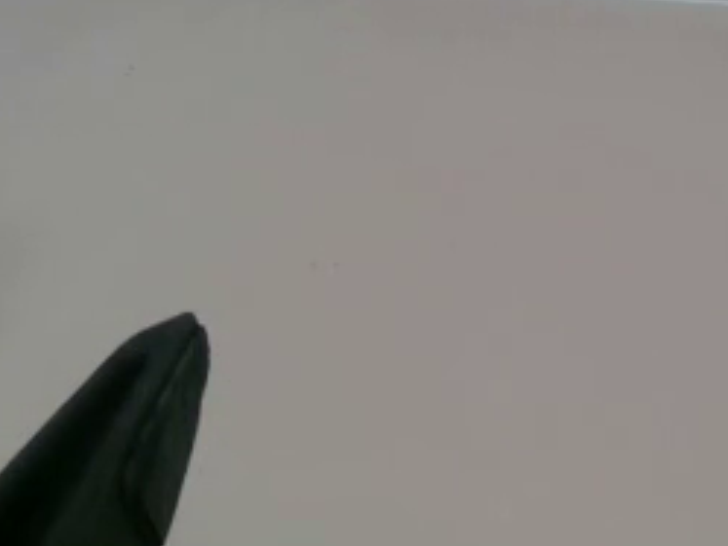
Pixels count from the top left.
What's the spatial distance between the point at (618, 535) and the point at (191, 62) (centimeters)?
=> 41.0 centimeters
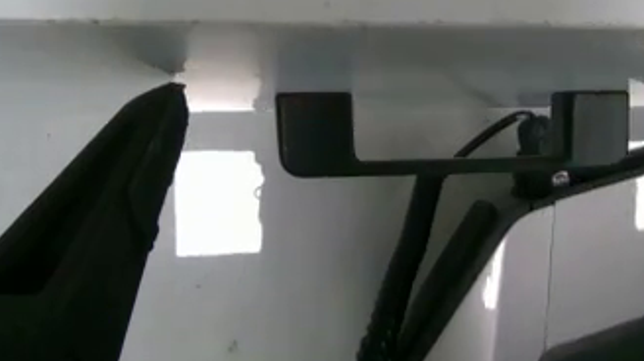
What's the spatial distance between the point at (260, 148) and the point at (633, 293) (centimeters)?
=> 31.9 centimeters
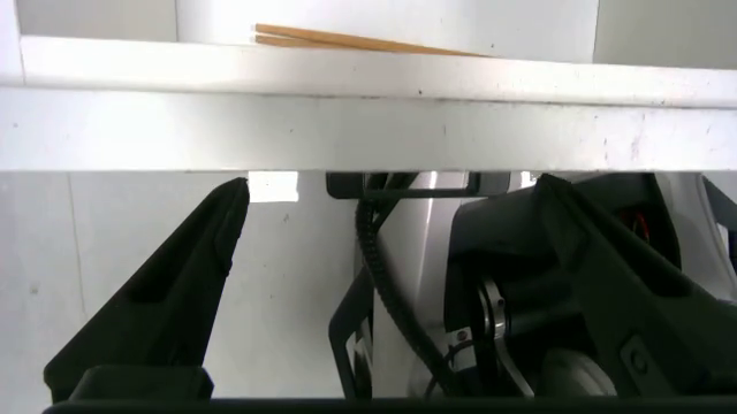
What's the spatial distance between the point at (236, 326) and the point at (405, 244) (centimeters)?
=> 41.8 centimeters
